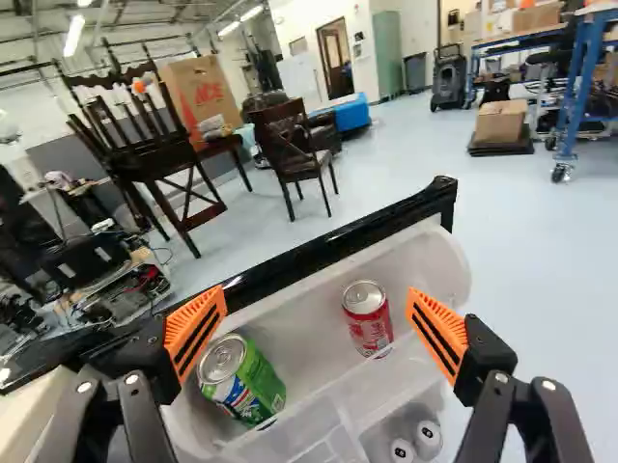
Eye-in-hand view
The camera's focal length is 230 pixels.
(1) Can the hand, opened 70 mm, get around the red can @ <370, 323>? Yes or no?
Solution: yes
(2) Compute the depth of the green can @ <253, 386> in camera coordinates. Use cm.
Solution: 23.8
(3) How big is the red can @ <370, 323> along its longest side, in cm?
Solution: 9.6
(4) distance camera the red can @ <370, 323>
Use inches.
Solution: 10.6
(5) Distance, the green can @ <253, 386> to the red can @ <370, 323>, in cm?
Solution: 14.2
